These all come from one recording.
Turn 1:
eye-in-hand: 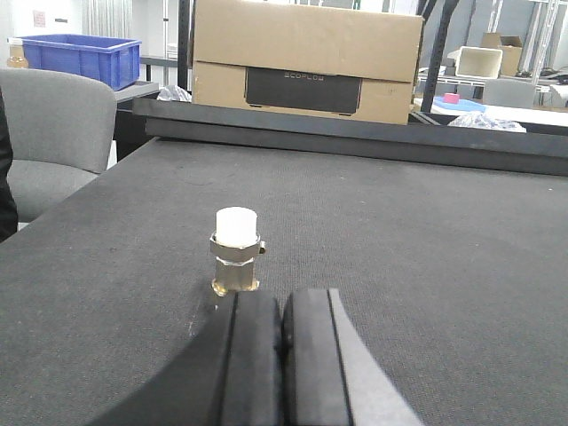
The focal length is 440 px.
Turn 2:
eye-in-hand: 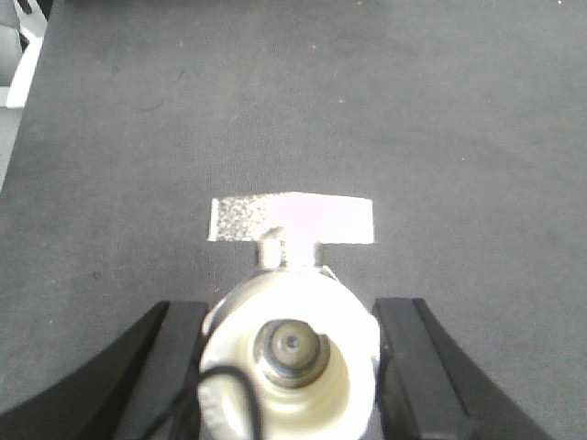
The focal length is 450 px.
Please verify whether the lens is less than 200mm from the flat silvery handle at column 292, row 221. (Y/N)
Y.

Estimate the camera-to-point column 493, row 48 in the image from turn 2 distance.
668mm.

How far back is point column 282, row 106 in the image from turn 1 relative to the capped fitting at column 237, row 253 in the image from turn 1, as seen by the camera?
526mm.

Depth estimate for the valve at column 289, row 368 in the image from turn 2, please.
111mm.

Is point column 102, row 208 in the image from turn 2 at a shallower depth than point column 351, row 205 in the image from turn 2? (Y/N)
N.

